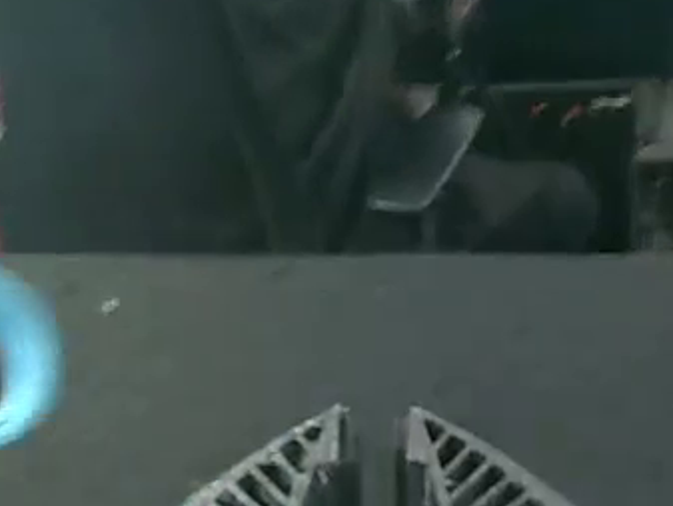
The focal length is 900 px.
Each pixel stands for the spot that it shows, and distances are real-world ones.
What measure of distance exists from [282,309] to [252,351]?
3.0cm

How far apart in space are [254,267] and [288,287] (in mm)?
28

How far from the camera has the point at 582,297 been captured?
370 millimetres

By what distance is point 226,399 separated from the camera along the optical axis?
35.6 cm

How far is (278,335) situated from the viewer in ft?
1.26

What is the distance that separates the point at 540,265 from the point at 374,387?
0.10 meters

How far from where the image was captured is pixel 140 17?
2.112 ft

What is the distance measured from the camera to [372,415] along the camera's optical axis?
333mm

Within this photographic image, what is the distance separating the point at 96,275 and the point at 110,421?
0.12 metres

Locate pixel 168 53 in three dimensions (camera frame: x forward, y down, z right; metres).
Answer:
(0.654, -0.139, -0.116)

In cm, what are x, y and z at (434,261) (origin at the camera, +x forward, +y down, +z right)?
(41.3, 0.4, 4.5)

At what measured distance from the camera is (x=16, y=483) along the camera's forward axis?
0.34m

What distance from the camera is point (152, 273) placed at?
17.62 inches

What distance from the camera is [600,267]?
0.39m

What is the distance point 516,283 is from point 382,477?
120 mm

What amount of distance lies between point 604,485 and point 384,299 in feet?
0.46

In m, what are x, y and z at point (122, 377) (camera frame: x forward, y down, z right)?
(0.380, 0.051, -0.087)

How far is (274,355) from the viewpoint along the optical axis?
14.76 inches
